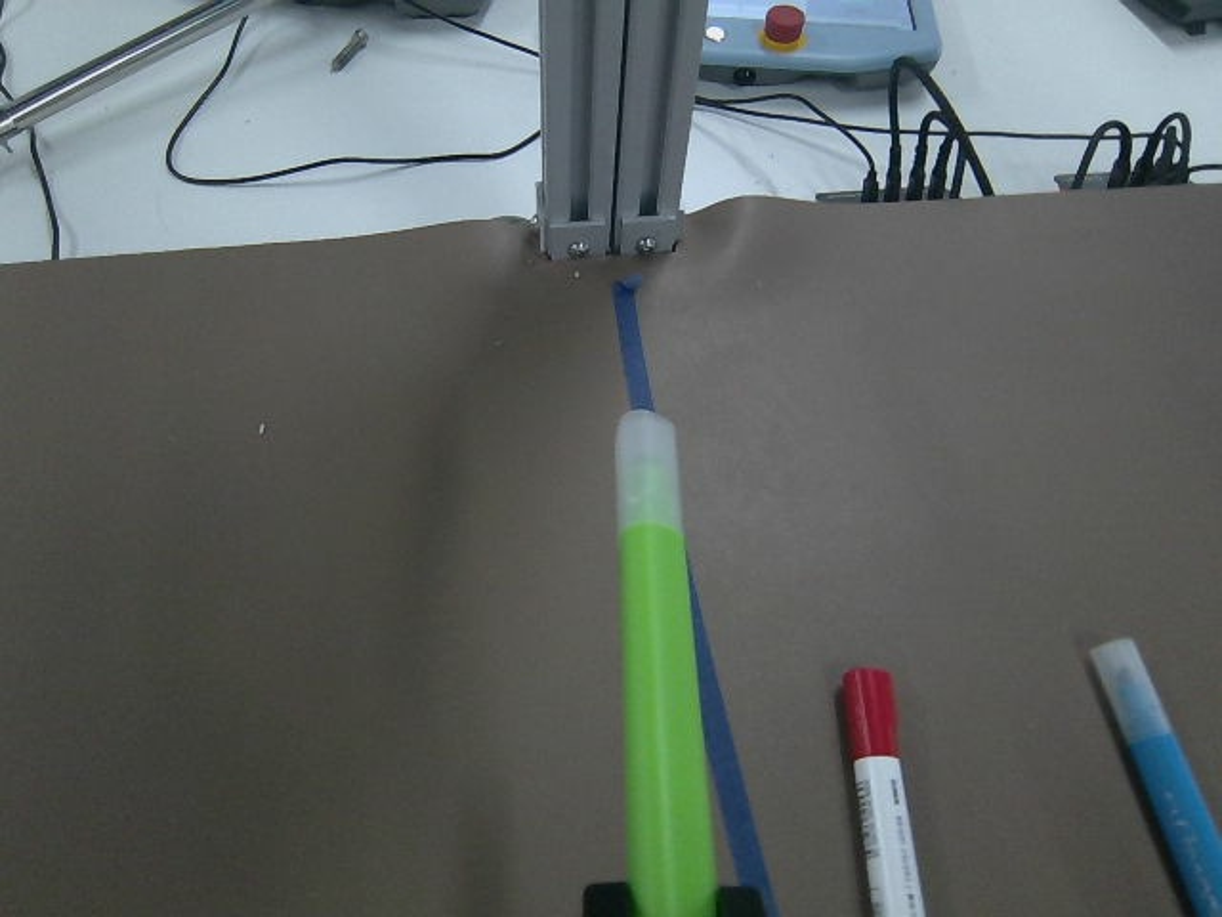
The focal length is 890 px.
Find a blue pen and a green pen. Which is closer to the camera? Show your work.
Blue pen: at (1173, 791), depth ≈ 29.7 cm
Green pen: at (673, 864), depth ≈ 15.3 cm
Depths: 15.3 < 29.7
Closer: green pen
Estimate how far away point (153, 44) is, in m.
0.614
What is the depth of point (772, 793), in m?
0.302
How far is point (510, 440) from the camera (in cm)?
37.4
